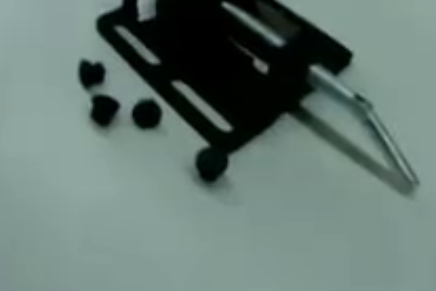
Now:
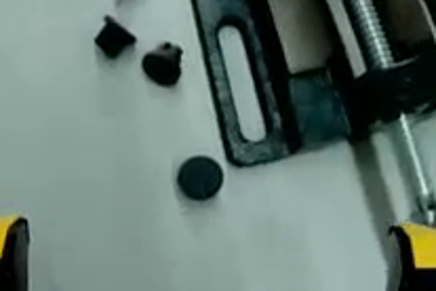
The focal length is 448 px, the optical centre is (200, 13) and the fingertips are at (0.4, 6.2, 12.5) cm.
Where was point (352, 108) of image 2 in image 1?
[279, 93]
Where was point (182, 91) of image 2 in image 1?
[165, 124]
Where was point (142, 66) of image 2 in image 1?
[132, 118]
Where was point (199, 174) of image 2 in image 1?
[206, 157]
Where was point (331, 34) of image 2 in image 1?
[241, 53]
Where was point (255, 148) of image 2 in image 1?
[232, 136]
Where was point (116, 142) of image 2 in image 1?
[137, 170]
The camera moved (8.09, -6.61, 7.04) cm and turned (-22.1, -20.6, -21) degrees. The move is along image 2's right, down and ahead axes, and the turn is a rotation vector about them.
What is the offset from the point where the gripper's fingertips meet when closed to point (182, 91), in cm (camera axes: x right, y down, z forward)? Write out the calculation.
In image 1: (165, 124)
Lens distortion: small
With the camera's turn undone = (165, 124) rotated by (22.1, 20.6, 21) degrees = (321, -39)
Shift in x = 321 - 182 = 139 px
Pixels from centre = 321 - 200 = 121 px
Depth = (focal length * move right - pixels from centre * move ahead) / shift = (448 * 8.09 - 121 * 7.04) / 139 = (3624.32 - 851.84) / 139 = 2772.48 / 139 = 19.9 cm
Right of the camera = (x - centre x) * depth / focal length = (182 - 200) * 19.9 / 448 = -0.8 cm
Down from the camera = (y - centre y) * depth / focal length = (91 - 13) * 19.9 / 448 = 3.5 cm
From the fingertips = (right, down, depth) - fingertips = (-0.8, 3.5, 19.9) - (0.4, 6.2, 12.5) = (-1.2, -2.7, 7.4) cm
Would the fingertips close on that exact spot? no
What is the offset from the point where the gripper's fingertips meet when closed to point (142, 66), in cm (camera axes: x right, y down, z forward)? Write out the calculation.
In image 1: (132, 118)
Lens distortion: small
With the camera's turn undone = (132, 118) rotated by (22.1, 20.6, 21) degrees = (292, -56)
Shift in x = 292 - 142 = 150 px
Pixels from centre = 292 - 200 = 92 px
Depth = (focal length * move right - pixels from centre * move ahead) / shift = (448 * 8.09 - 92 * 7.04) / 150 = (3624.32 - 647.68) / 150 = 2976.64 / 150 = 19.8 cm
Right of the camera = (x - centre x) * depth / focal length = (142 - 200) * 19.8 / 448 = -2.6 cm
Down from the camera = (y - centre y) * depth / focal length = (66 - 13) * 19.8 / 448 = 2.3 cm
From the fingertips = (right, down, depth) - fingertips = (-2.6, 2.3, 19.8) - (0.4, 6.2, 12.5) = (-3.0, -3.9, 7.3) cm
Would the fingertips close on that exact spot? no
